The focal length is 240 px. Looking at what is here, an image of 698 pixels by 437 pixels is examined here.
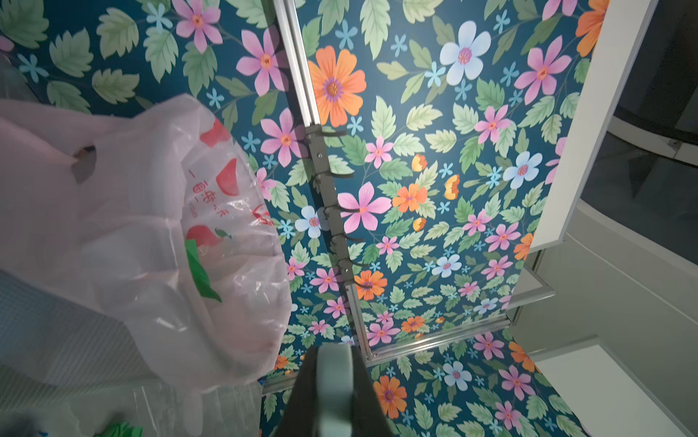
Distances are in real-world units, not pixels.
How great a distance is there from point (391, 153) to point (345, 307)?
471 mm

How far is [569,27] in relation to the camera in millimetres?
428

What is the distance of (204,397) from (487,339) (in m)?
0.924

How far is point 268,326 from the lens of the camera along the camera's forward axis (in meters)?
0.307

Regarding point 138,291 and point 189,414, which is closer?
point 138,291

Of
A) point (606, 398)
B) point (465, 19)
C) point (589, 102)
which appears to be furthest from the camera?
point (606, 398)

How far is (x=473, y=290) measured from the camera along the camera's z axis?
805 millimetres

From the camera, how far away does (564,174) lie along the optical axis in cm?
71.8

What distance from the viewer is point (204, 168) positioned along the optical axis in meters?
0.320

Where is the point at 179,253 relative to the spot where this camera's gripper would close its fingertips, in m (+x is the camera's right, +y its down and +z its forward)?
(-0.096, -0.033, 0.058)

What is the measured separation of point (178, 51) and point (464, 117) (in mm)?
519

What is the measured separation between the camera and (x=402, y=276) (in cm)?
72.5

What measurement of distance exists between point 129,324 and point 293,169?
0.407 m

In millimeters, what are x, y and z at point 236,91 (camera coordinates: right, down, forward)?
(-171, -210, 423)

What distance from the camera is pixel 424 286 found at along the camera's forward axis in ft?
2.498

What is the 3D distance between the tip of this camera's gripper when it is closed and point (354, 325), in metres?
0.726

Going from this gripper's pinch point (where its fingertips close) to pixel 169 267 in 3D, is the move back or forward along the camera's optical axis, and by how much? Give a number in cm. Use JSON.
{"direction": "forward", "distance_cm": 5.5}

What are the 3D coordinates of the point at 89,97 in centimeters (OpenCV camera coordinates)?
(-39.1, -18.6, 38.9)

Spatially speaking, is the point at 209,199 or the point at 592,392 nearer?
the point at 209,199

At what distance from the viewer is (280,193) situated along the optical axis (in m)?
0.537

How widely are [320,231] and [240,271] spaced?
28.0 centimetres

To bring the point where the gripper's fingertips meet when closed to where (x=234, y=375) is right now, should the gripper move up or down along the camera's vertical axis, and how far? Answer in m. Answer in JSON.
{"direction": "down", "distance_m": 0.068}

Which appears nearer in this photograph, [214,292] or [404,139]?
[214,292]

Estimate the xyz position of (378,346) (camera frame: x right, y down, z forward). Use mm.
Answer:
(164, 435, 909)

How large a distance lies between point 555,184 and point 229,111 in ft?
2.986

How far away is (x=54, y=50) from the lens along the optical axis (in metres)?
0.353

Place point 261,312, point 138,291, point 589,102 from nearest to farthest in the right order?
point 138,291 → point 261,312 → point 589,102
